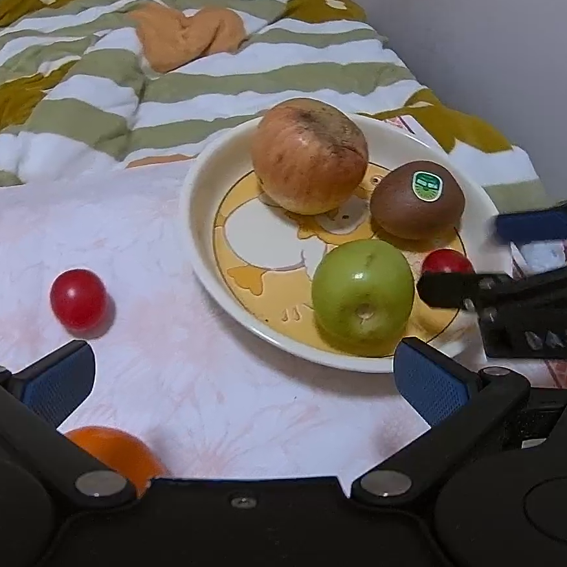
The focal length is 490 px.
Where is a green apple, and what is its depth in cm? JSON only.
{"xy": [364, 281], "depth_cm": 21.9}
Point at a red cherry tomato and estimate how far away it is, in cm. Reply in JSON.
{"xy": [76, 293], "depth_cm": 23.7}
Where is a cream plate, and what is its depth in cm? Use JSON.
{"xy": [256, 255], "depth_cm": 28.5}
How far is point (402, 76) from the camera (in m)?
0.779
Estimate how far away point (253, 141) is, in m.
0.288
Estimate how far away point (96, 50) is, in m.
0.711
